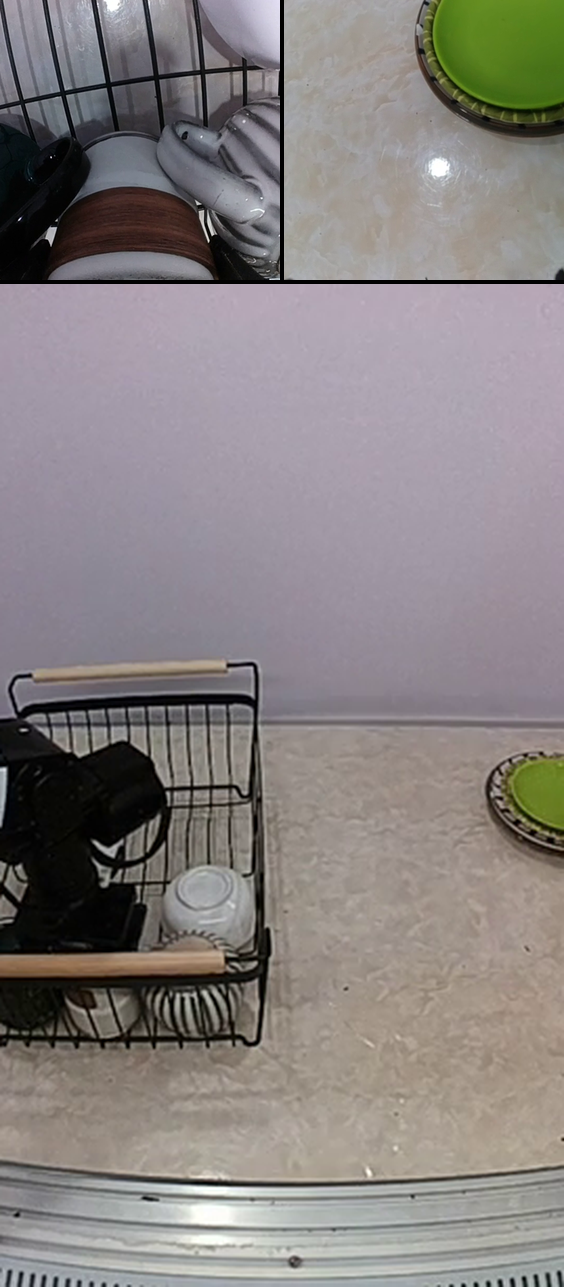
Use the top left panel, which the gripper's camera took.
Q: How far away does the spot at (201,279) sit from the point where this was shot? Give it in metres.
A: 0.067
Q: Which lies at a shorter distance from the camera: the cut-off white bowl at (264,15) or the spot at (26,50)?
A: cut-off white bowl at (264,15)
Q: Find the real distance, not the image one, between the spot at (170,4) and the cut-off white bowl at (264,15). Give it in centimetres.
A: 6.9
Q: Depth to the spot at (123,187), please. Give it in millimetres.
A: 91
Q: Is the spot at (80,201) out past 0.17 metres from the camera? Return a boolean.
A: False
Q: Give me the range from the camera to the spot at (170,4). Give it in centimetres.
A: 12.6
